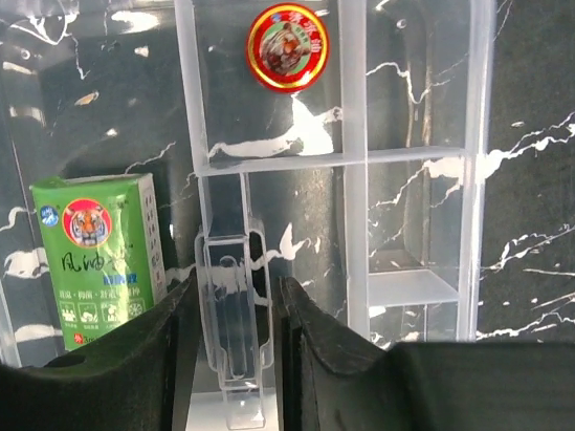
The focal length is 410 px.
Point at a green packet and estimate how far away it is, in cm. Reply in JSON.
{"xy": [98, 221], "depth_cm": 12.1}
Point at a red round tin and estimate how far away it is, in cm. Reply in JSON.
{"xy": [287, 39], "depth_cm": 12.7}
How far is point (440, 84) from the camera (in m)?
0.14
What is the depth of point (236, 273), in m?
0.14
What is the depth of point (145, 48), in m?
0.13
